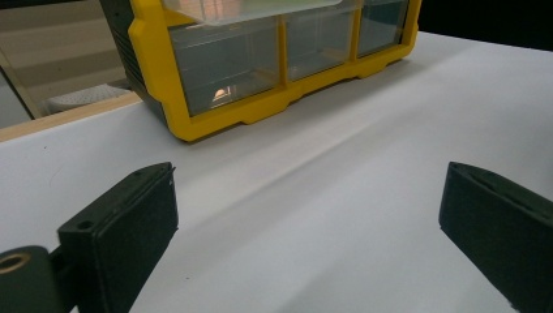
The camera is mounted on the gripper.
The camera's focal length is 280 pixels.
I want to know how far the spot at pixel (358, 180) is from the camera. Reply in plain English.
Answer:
From the lens, the spot at pixel (358, 180) is about 23.0 cm away.
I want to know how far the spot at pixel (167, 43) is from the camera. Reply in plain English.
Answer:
From the lens, the spot at pixel (167, 43) is about 21.7 cm away.
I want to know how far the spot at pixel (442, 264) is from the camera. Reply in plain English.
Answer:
From the lens, the spot at pixel (442, 264) is about 16.9 cm away.
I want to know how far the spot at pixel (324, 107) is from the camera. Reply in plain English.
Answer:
From the lens, the spot at pixel (324, 107) is about 33.3 cm away.
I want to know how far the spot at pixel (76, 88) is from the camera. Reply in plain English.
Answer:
From the lens, the spot at pixel (76, 88) is about 118.1 cm away.
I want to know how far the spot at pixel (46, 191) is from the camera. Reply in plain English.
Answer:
From the lens, the spot at pixel (46, 191) is about 23.4 cm away.
